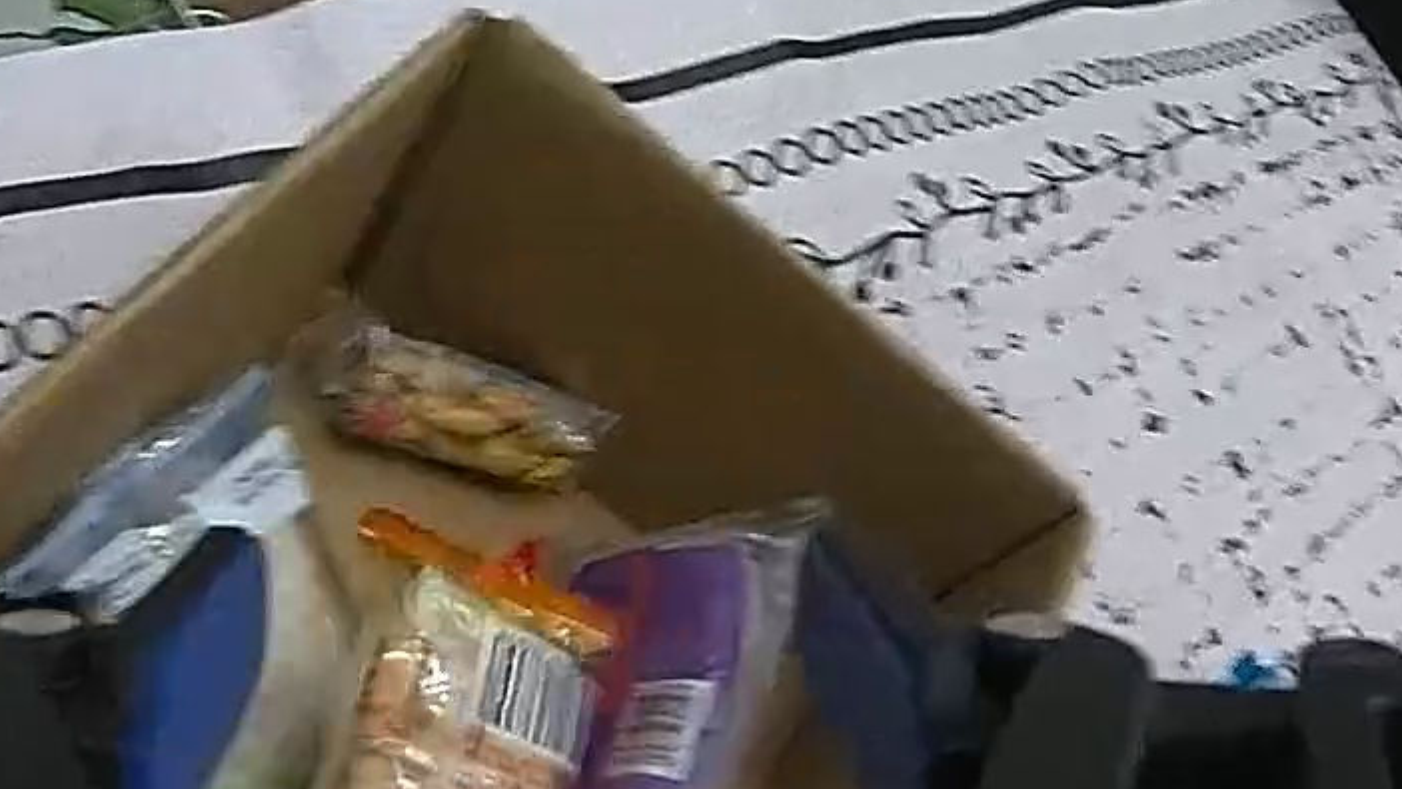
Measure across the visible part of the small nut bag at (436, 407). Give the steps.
Real size ≈ 5.9 cm
Opposite edges: (322, 369), (587, 458)
Apparent size = √((587 - 322)² + (458 - 369)²) = 280 px
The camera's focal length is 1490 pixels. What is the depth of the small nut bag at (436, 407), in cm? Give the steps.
Distance from the camera = focal length · real size / apparent size = 1490 · 5.9 / 280 = 31.4 cm
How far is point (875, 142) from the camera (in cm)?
42.7
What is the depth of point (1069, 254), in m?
0.45
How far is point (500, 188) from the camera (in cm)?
29.6
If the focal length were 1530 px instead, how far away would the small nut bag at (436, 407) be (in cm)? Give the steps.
Distance from the camera = focal length · real size / apparent size = 1530 · 5.9 / 280 = 32.2 cm
